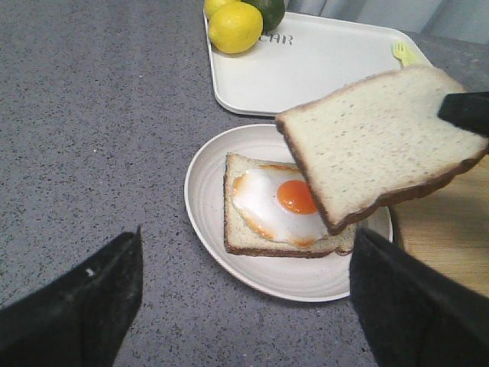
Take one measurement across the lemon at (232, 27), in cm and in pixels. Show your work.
True size ~ 7.4 cm
Opposite edges: (208, 27), (262, 27)
Apparent size = 262 - 208 = 54 px
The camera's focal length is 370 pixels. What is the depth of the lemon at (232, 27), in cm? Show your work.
Distance = focal length * true size / apparent size = 370 * 7.4 / 54 = 50.7 cm
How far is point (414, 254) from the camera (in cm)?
35.2
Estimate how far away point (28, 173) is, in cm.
33.5
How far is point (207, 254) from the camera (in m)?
0.322
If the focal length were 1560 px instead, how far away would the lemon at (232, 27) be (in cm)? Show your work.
Distance = focal length * true size / apparent size = 1560 * 7.4 / 54 = 213.8 cm
